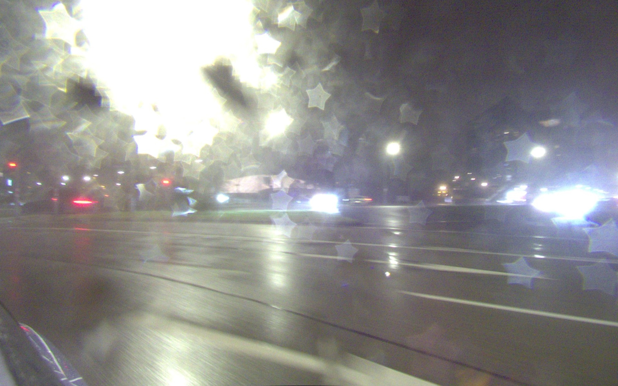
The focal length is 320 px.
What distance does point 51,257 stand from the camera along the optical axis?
754 centimetres

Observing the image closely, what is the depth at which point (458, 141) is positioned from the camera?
63.9m

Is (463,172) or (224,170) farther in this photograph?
(463,172)

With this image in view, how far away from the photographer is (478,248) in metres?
8.31

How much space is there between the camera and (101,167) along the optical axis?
62.8ft

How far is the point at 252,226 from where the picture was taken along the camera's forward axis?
13601 millimetres

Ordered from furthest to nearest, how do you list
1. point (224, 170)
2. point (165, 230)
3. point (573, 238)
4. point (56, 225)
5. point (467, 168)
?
point (467, 168) > point (224, 170) > point (56, 225) > point (165, 230) > point (573, 238)

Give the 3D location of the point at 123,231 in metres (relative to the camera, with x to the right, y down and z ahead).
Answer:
(-6.89, 1.46, 12.24)

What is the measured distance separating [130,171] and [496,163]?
65257mm

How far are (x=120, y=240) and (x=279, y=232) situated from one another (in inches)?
202

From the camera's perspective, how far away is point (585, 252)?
748 centimetres

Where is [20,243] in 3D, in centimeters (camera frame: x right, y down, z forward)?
(-851, 150, 963)

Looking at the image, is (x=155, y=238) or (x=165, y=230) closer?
(x=155, y=238)

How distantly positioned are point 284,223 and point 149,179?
30157 mm

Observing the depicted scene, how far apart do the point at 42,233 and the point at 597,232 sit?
1976cm

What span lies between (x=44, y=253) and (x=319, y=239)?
720cm

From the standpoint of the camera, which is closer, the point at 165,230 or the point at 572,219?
the point at 165,230

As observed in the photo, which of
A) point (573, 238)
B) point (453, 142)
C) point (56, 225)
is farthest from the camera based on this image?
point (453, 142)

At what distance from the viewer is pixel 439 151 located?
211ft

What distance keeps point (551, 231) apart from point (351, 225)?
7.19 meters

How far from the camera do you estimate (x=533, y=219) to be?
16056mm

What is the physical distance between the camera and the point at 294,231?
12.2 m

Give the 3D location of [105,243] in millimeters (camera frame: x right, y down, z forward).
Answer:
(-5867, 1475, 9493)
